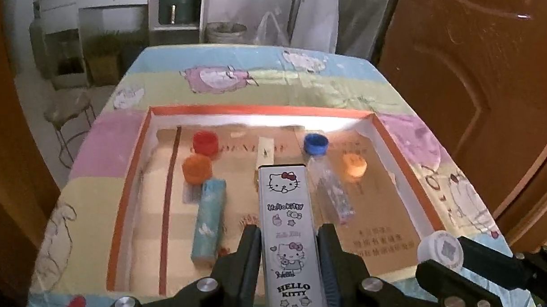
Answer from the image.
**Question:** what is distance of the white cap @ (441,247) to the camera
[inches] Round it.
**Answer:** roughly 5 inches

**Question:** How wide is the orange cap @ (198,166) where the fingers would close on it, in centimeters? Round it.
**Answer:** roughly 3 centimeters

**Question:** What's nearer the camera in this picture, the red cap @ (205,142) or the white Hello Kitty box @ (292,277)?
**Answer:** the white Hello Kitty box

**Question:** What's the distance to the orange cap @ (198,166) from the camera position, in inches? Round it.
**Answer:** roughly 10 inches

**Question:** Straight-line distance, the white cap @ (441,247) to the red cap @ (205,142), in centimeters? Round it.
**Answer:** roughly 25 centimeters

